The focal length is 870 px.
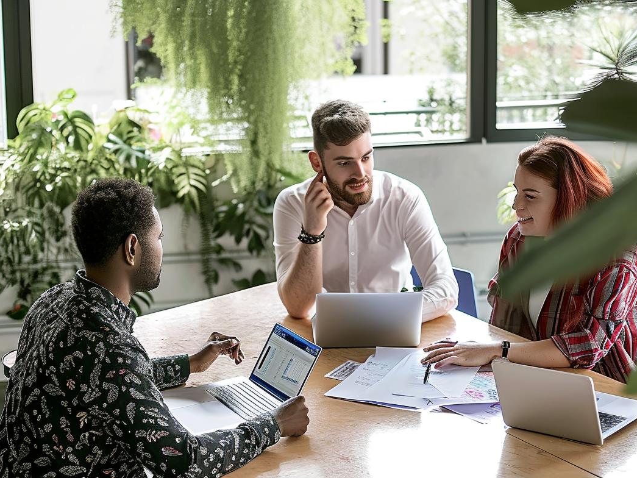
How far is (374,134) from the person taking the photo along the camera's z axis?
5.20 metres

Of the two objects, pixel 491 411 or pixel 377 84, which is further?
pixel 377 84

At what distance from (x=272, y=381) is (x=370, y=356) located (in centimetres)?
39

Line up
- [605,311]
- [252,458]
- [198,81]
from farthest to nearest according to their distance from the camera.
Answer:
[198,81] > [605,311] > [252,458]

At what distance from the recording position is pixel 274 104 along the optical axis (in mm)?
4628

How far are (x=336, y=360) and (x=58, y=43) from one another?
3071 mm

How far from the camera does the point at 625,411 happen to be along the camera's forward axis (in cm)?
203

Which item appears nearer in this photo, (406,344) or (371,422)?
(371,422)

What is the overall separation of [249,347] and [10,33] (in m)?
2.92

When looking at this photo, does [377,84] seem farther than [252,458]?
Yes

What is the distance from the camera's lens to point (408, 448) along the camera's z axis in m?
1.94

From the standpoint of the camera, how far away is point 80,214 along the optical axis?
201cm

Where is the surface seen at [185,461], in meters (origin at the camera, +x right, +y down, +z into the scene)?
(-0.27, 0.45, 1.78)

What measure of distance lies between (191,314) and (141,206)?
1.08 meters

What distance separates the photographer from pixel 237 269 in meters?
4.97

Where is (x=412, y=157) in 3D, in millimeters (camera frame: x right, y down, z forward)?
(546, -473, 5070)

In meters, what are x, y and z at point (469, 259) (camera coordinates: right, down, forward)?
(0.91, 0.12, 5.25)

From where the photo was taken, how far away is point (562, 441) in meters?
1.93

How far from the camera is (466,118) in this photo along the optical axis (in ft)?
17.4

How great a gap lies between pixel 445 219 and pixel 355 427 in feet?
10.5

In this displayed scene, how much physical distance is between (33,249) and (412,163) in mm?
2146

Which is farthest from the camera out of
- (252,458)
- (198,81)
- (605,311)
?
(198,81)

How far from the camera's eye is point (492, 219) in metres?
5.23
